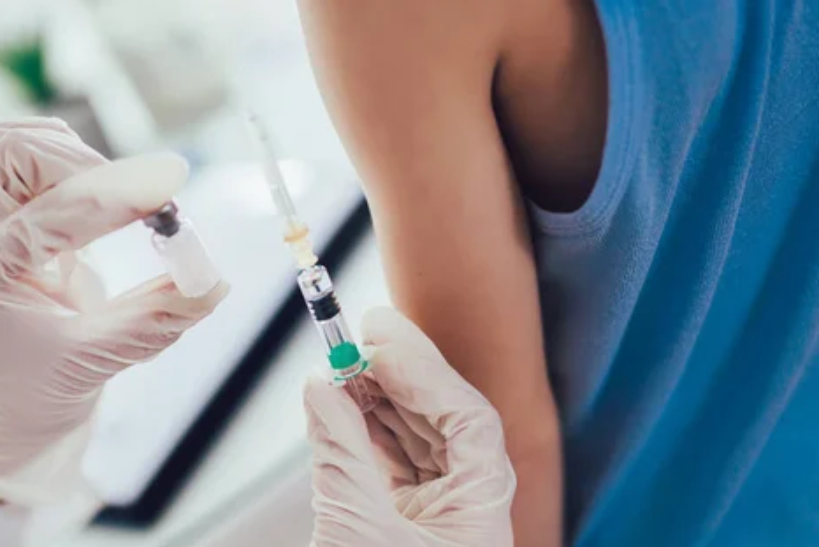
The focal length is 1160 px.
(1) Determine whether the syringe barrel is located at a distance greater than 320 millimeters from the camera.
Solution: Yes
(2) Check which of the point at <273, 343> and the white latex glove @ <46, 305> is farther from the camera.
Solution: I think the point at <273, 343>.
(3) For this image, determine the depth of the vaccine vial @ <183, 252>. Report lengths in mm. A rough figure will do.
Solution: The depth is 410 millimeters.
